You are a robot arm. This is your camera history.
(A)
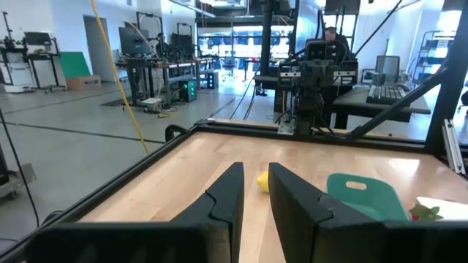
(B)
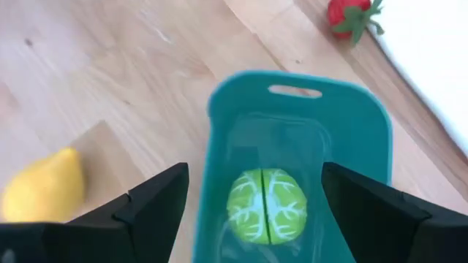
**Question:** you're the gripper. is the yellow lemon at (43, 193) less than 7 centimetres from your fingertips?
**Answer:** No.

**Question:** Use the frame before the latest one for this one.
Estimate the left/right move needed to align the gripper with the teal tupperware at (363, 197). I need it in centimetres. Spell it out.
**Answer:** Twenty-two centimetres to the right.

